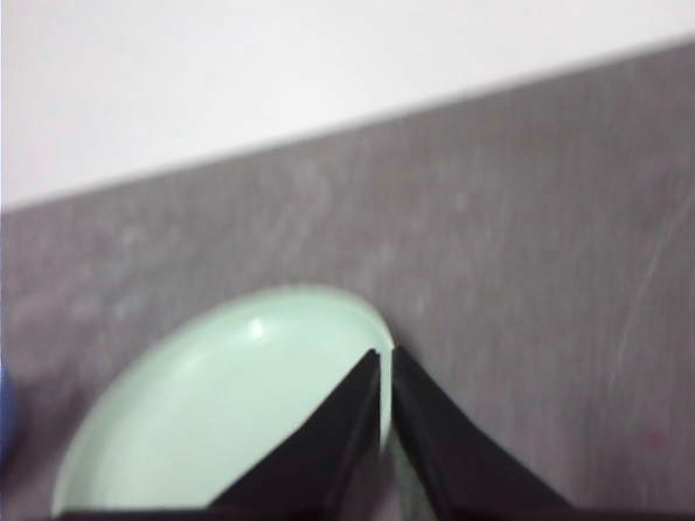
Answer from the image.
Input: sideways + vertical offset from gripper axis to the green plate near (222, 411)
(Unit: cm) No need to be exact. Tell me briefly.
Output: 10 centimetres left and 15 centimetres down, then it's aligned.
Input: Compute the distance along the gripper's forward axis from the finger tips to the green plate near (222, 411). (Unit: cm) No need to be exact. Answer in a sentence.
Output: I'd say 17 centimetres.
